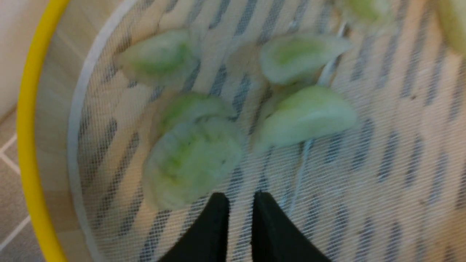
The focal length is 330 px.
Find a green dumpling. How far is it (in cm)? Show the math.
Location: (193, 160)
Endpoints: (147, 203), (229, 121)
Span in the image = sqrt((229 - 147)**2 + (203 - 121)**2) = 116 px
Physical span ~ 5.7 cm
Distance from the camera = focal length * physical span / span in the image = 330 * 5.7 / 116 = 16.2 cm
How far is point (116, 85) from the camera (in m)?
0.173
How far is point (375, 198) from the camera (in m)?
0.170
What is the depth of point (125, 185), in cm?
16.4
